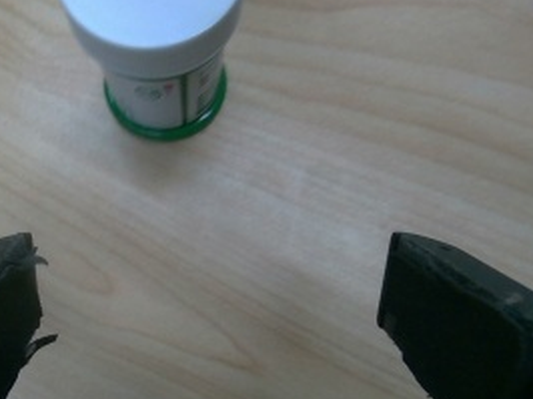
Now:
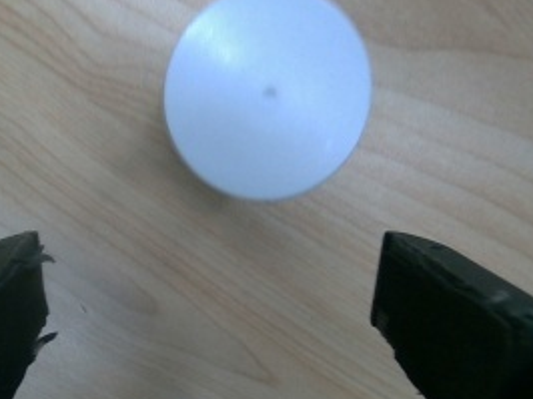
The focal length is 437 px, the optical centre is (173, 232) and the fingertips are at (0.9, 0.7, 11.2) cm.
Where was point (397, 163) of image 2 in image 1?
[347, 110]
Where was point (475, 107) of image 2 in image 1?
[407, 50]
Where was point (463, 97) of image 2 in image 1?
[392, 43]
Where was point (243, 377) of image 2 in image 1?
[222, 365]
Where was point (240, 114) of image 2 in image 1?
out of view
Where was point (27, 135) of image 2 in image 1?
out of view
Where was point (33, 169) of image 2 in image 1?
out of view
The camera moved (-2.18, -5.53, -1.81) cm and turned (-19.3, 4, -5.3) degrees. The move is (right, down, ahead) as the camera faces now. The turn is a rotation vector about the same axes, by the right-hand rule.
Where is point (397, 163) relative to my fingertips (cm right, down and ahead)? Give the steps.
Match in image 1: (347, 110)
Lens distortion: small
Corrected for the turn = (347, 110) rotated by (19.3, -4, 5.3) degrees = (357, -47)
Shift in y = -47 - 163 = -210 px
Pixels from centre = -47 - 232 = -279 px
Depth = (focal length * move down - pixels from centre * move ahead) / shift = (437 * (-5.53) - (-279) * (-1.81)) / (-210) = (-2416.61 - 504.99) / (-210) = -2921.6 / (-210) = 13.9 cm
Right of the camera = (x - centre x) * depth / focal length = (397 - 173) * 13.9 / 437 = 7.1 cm
Down from the camera = (y - centre y) * depth / focal length = (163 - 232) * 13.9 / 437 = -2.2 cm
Offset = (right, down, depth) - fingertips = (7.1, -2.2, 13.9) - (0.9, 0.7, 11.2) = (6.2, -2.9, 2.7) cm
Would closing now pinch that exact spot? no
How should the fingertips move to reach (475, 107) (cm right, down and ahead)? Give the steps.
Match in image 1: (407, 50)
Lens distortion: small
Corrected for the turn = (407, 50) rotated by (19.3, -4, 5.3) degrees = (441, -119)
Shift in y = -119 - 107 = -226 px
Pixels from centre = -119 - 232 = -351 px
Depth = (focal length * move down - pixels from centre * move ahead) / shift = (437 * (-5.53) - (-351) * (-1.81)) / (-226) = (-2416.61 - 635.31) / (-226) = -3051.92 / (-226) = 13.5 cm
Right of the camera = (x - centre x) * depth / focal length = (475 - 173) * 13.5 / 437 = 9.3 cm
Down from the camera = (y - centre y) * depth / focal length = (107 - 232) * 13.5 / 437 = -3.9 cm
Offset = (right, down, depth) - fingertips = (9.3, -3.9, 13.5) - (0.9, 0.7, 11.2) = (8.4, -4.6, 2.3) cm
Would closing now pinch that exact spot? no
